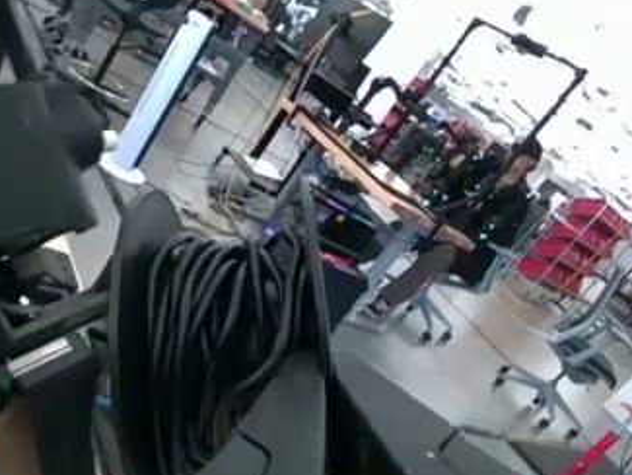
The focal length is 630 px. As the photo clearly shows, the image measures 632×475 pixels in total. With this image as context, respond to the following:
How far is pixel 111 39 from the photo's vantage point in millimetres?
3691

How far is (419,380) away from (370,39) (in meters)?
1.899

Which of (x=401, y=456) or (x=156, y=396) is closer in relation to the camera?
(x=401, y=456)

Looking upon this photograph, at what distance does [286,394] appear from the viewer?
0.083 m

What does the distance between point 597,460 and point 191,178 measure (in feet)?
8.308

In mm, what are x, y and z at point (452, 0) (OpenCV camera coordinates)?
(949, -1665, 4631)

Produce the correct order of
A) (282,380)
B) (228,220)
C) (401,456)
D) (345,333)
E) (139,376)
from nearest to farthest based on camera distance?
(401,456)
(282,380)
(139,376)
(345,333)
(228,220)

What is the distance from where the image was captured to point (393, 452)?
2.67 inches

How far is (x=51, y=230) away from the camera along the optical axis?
13.5 cm

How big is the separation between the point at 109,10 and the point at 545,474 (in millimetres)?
3506

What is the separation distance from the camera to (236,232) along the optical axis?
3.528 metres

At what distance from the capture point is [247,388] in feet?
0.398

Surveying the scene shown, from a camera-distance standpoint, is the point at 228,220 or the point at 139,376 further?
the point at 228,220

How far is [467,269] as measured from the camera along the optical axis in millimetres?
3641

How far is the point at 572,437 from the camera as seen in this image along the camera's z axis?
399.6 cm

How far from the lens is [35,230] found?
13.2 cm

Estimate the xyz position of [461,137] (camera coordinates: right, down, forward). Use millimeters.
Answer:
(788, -543, 3555)

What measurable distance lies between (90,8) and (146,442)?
3950 millimetres

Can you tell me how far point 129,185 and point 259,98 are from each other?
1.585 metres

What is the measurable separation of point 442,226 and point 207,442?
3.157 m

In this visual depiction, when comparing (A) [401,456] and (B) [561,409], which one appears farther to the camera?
(B) [561,409]

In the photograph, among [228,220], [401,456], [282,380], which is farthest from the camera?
[228,220]

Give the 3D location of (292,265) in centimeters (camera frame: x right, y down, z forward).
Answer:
(-0.5, 0.6, 12.2)
